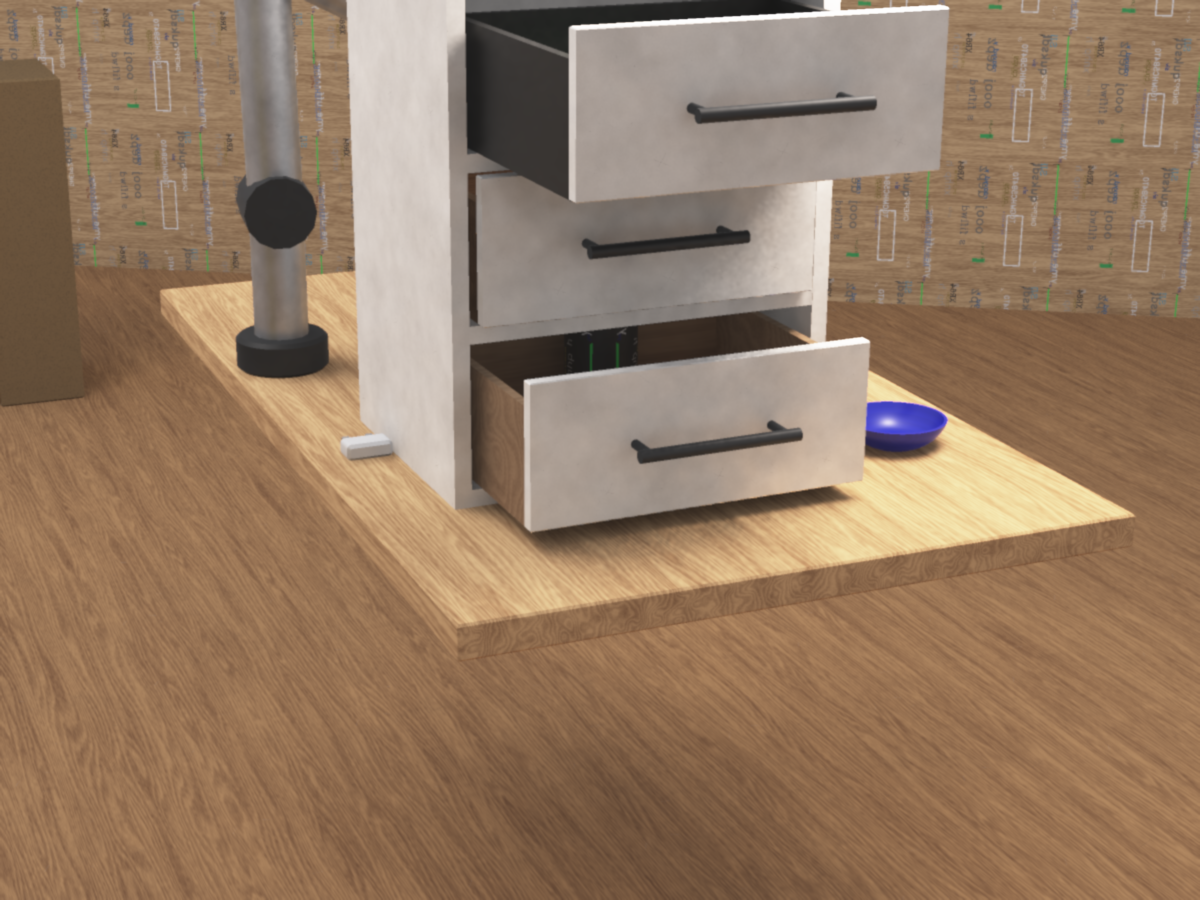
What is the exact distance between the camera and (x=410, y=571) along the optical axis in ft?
5.362

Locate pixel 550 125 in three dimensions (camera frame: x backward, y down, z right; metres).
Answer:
(-1.527, -0.234, -0.036)

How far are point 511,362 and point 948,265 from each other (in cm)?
296.5

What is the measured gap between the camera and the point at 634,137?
1.501m

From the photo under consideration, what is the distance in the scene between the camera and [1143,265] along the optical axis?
4.655m

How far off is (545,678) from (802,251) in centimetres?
123.6

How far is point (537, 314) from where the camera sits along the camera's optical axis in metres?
1.722

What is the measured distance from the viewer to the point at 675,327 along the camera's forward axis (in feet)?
6.436

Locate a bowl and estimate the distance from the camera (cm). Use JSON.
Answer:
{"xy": [902, 425], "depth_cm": 194.9}

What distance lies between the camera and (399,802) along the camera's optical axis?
101.69 inches

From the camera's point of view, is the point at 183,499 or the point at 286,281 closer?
the point at 286,281

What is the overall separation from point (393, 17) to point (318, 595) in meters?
1.574

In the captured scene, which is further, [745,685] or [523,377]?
[745,685]

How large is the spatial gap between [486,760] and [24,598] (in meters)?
0.879

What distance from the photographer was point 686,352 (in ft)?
6.479

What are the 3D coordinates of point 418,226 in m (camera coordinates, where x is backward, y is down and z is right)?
(-1.751, -0.185, -0.150)

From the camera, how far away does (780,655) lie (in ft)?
9.815

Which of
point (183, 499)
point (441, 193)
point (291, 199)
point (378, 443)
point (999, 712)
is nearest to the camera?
point (441, 193)
